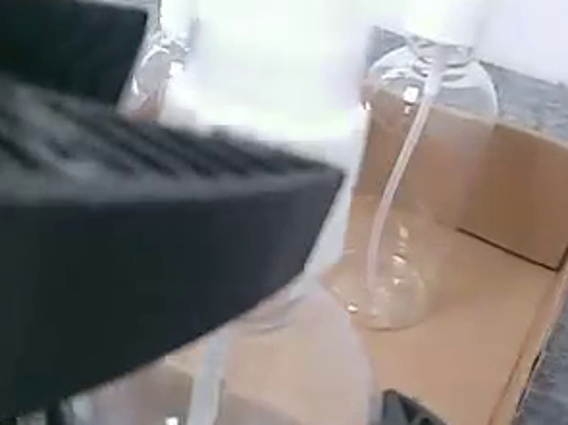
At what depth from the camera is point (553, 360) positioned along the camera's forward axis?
287mm

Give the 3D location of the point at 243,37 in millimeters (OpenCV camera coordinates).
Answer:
(-4, -16, 81)

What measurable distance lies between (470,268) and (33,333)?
0.291 m

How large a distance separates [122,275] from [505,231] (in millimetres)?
297

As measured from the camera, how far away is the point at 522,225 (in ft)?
1.118

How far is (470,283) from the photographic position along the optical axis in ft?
1.086

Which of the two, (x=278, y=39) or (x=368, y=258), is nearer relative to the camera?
(x=278, y=39)

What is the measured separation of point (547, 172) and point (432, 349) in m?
0.079

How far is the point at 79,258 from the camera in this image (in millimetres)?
61

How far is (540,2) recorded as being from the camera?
46.2 cm

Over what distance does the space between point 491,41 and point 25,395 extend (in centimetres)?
46.0

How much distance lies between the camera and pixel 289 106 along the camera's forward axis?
0.274ft

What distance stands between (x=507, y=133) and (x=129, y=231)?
0.282 metres

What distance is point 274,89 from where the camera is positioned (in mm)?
83

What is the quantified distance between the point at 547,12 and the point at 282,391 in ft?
1.311

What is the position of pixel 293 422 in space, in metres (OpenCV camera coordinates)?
(0.001, 0.026, 0.107)

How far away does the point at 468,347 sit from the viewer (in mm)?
307

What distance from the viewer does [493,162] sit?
0.336m

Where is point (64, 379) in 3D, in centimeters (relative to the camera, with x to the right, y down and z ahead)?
(-1.6, 1.3, 6.4)
